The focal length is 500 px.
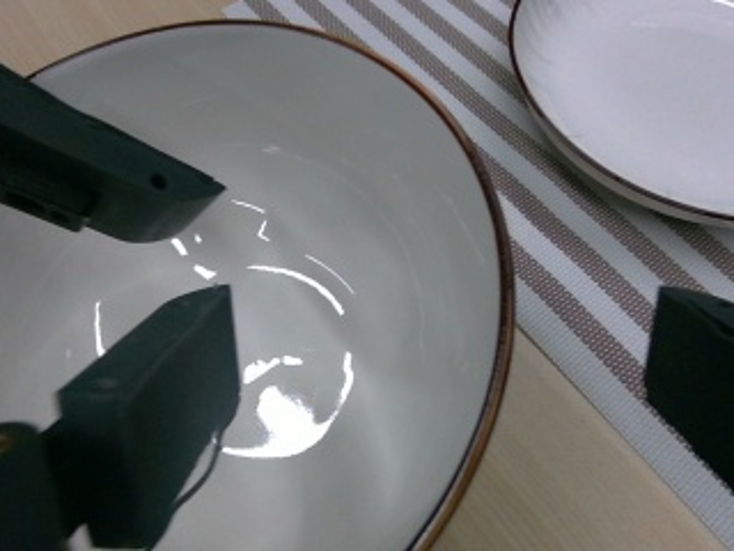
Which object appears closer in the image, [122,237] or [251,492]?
[122,237]

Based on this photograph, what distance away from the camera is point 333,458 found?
16.7 centimetres

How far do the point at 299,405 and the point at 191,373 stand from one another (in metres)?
0.107

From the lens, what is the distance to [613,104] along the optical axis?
23.3 cm

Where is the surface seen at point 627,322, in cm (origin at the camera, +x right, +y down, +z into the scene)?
(10.5, 1.9, 19.4)

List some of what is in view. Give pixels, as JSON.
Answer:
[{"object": "bowl", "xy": [349, 173]}]

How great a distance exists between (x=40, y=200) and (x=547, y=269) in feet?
0.584

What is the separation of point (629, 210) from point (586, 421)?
9.7cm

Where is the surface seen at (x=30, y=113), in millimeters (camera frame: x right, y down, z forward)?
(-53, -26, 82)

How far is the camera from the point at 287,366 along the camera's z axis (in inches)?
6.78

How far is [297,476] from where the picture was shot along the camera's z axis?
6.78 inches

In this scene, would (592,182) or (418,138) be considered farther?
(592,182)

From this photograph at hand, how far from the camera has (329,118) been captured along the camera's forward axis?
109 millimetres

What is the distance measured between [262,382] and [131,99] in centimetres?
10.0

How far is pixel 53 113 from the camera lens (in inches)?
3.32

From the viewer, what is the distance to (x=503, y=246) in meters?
0.075

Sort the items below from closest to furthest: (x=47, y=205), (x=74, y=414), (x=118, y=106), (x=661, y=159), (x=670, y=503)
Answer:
(x=74, y=414) < (x=47, y=205) < (x=118, y=106) < (x=670, y=503) < (x=661, y=159)

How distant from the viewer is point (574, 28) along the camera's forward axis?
252 millimetres
